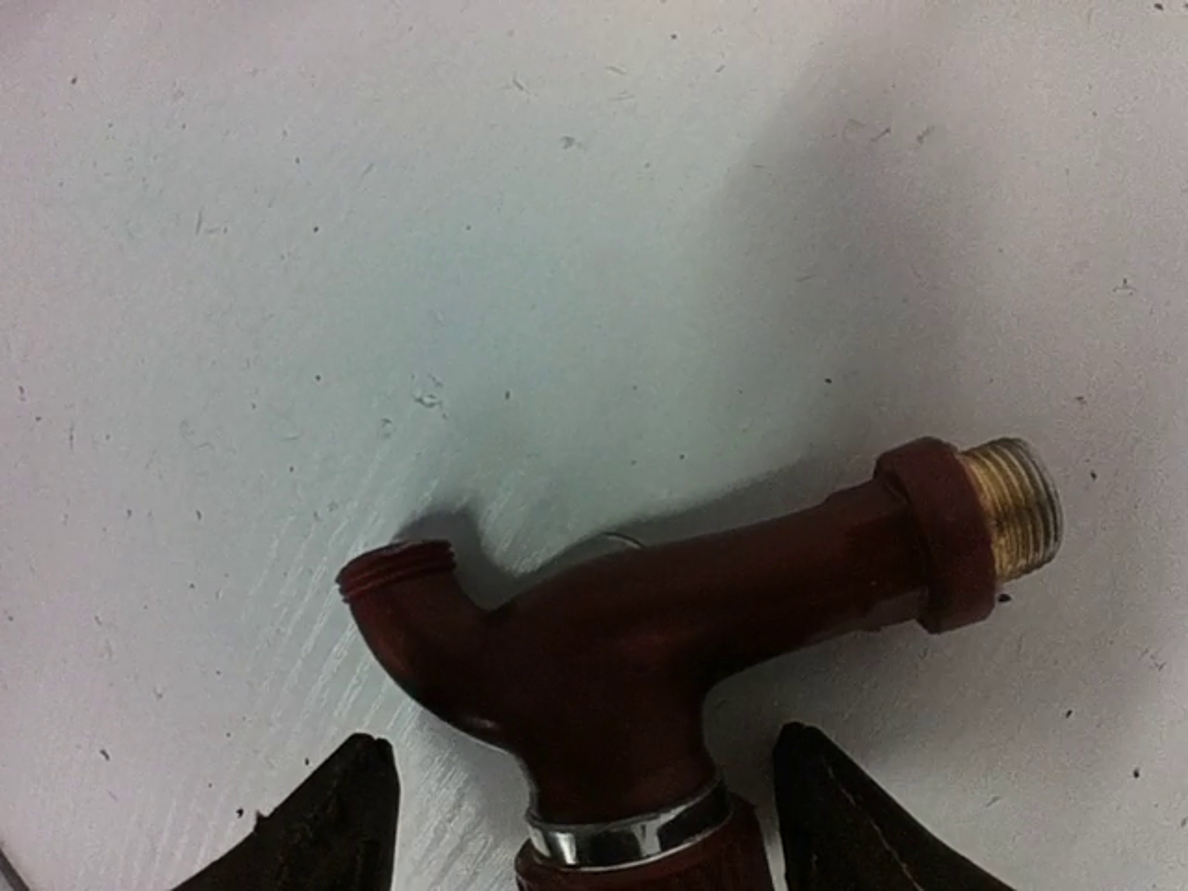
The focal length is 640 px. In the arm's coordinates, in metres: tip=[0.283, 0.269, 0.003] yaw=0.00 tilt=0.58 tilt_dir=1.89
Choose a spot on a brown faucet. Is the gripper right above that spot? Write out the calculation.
Brown faucet: at (587, 676)
Going straight down, the gripper lands at: (594, 766)
Error right in the image ~ 0.001 m
Error up in the image ~ 0.020 m
Image right, in the arm's axes = (cos(yaw), sin(yaw)) = (cos(0.00), sin(0.00)) = (1.000, 0.000)
Image up, in the arm's axes = (-sin(yaw), cos(yaw)) = (0.000, 1.000)
Move = error right * image right + error up * image up = 0.001 * (1.000, 0.000) + 0.020 * (0.000, 1.000) = (0.001, 0.020) m
New position = tip + move = (0.283, 0.269) + (0.001, 0.020) = (0.284, 0.289) m
Length of the move = sqrt(0.001**2 + 0.020**2) = 0.02002 m
Lined up (within 0.02 m)? 0.02002 >= 0.02, so no
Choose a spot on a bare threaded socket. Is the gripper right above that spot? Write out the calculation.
Bare threaded socket: at (1016, 492)
Going straight down, the gripper lands at: (594, 766)
Error right in the image ~ 0.063 m
Error up in the image ~ 0.043 m
Image right, in the arm's axes = (cos(yaw), sin(yaw)) = (cos(0.00), sin(0.00)) = (1.000, 0.000)
Image up, in the arm's axes = (-sin(yaw), cos(yaw)) = (0.000, 1.000)
Move = error right * image right + error up * image up = 0.063 * (1.000, 0.000) + 0.043 * (0.000, 1.000) = (0.063, 0.043) m
New position = tip + move = (0.283, 0.269) + (0.063, 0.043) = (0.346, 0.312) m
Length of the move = sqrt(0.063**2 + 0.043**2) = 0.076 m
Lined up (within 0.02 m)? 0.076 >= 0.02, so no
